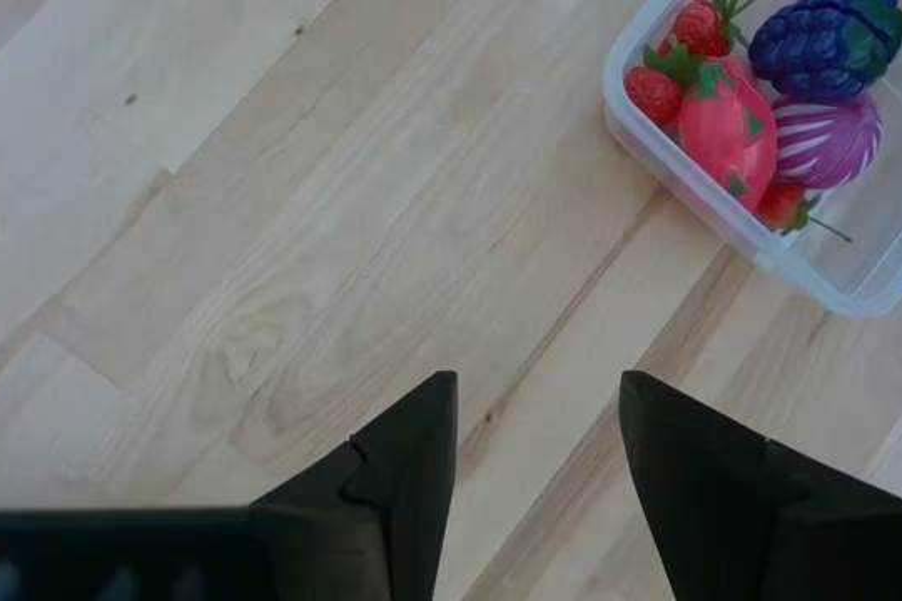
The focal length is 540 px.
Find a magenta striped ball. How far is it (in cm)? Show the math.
Position in the image: (829, 132)
Opposite edges: (778, 144), (878, 140)
Apparent size = sqrt((878 - 778)**2 + (144 - 140)**2) = 100 px
Real size ~ 4.9 cm
Distance from the camera = focal length * real size / apparent size = 540 * 4.9 / 100 = 26.5 cm
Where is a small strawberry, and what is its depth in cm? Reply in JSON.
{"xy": [784, 207], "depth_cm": 27.0}
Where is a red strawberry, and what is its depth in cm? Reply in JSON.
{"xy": [653, 92], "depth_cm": 25.1}
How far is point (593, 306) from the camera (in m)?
0.277
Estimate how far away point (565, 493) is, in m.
0.270
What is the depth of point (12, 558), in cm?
3.5
